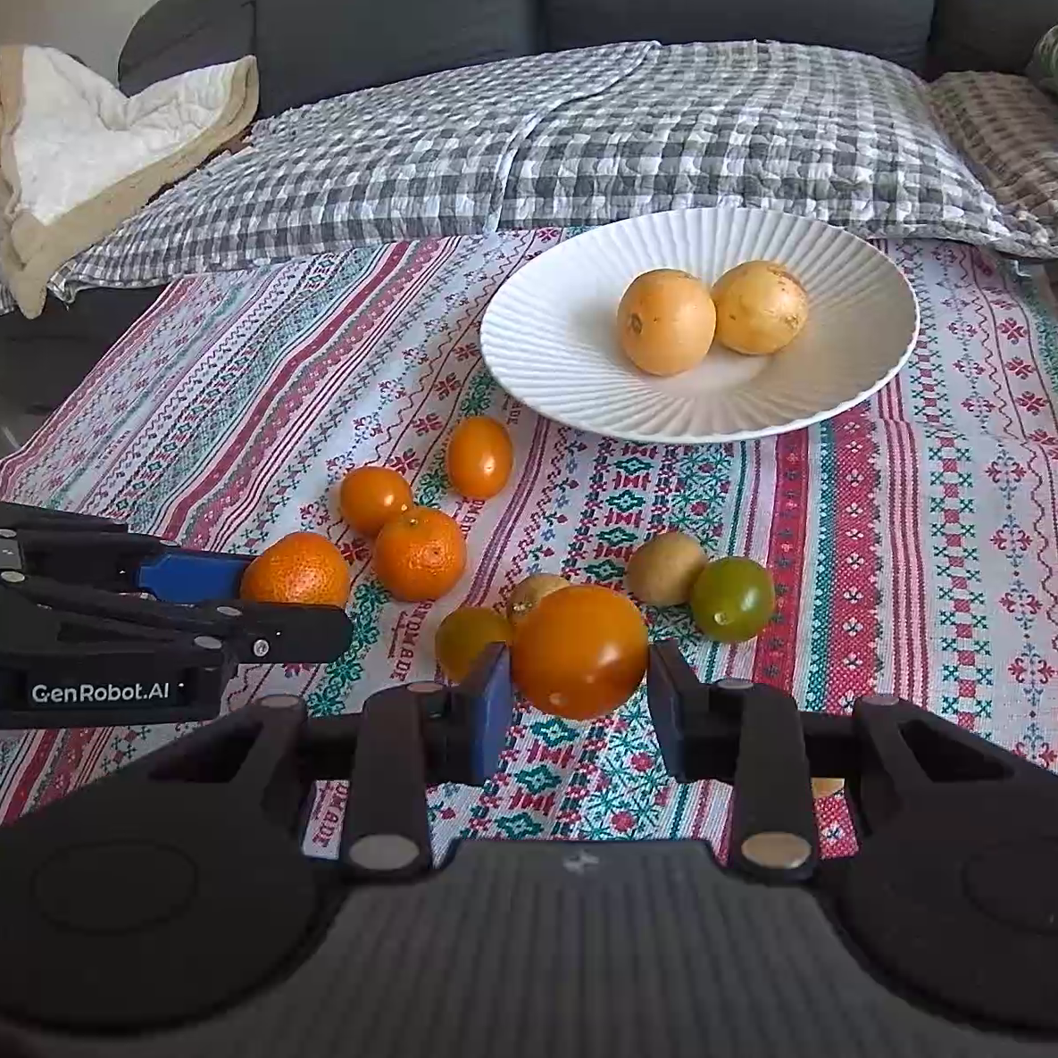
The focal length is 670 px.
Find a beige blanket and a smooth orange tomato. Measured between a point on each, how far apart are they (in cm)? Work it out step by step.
Beige blanket: at (60, 157), depth: about 83.3 cm
Smooth orange tomato: at (581, 648), depth: about 13.2 cm
Offset across the image: about 119.0 cm
Depth offset = 83.3 - 13.2 = 70.1 cm
Distance = sqrt(offset across the image^2 + depth offset^2) = sqrt(119.0^2 + 70.1^2) = 138.1 cm
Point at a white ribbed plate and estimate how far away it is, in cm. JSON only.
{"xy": [546, 330], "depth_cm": 33.2}
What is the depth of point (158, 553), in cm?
19.1
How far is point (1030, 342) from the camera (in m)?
0.297
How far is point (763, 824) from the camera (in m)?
0.061
